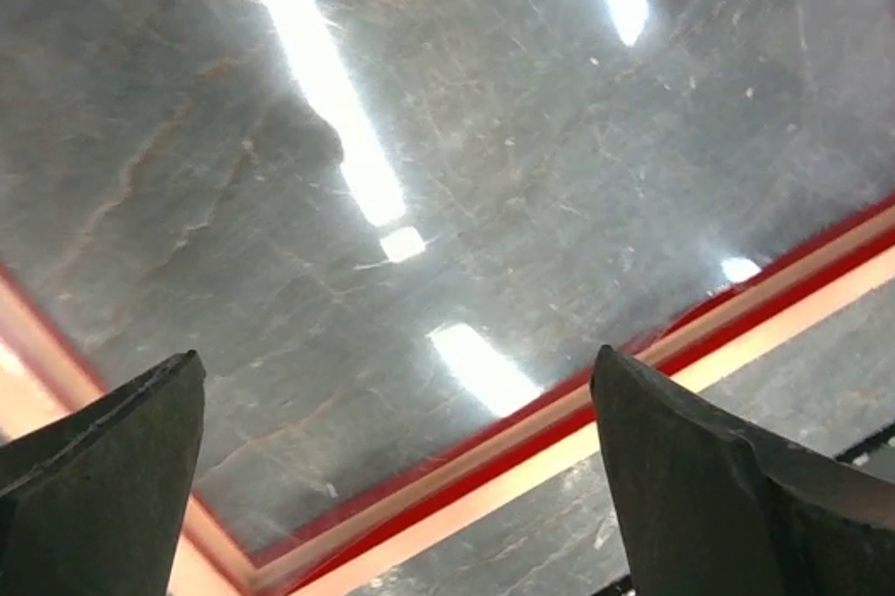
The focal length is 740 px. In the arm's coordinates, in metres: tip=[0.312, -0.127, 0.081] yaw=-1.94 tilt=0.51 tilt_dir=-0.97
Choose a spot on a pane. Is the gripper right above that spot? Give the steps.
Pane: pixel (389, 184)
Where the gripper would land: (322, 230)
Gap right in the picture ≈ 0.020 m
Gap up in the picture ≈ 0.012 m
Picture right, in the arm's axes = (cos(yaw), sin(yaw)) = (cos(-1.94), sin(-1.94)) = (-0.361, -0.933)
Picture up, in the arm's axes = (-sin(yaw), cos(yaw)) = (0.933, -0.361)
Move = gap right · picture right + gap up · picture up = 0.020 · (-0.361, -0.933) + 0.012 · (0.933, -0.361) = (0.004, -0.023) m
New position = tip + move = (0.312, -0.127) + (0.004, -0.023) = (0.316, -0.150) m
Length of the move = √(0.004² + (-0.023)²) = 0.023 m
Lined up (within 0.02 m)? 0.023 ≥ 0.02, so no
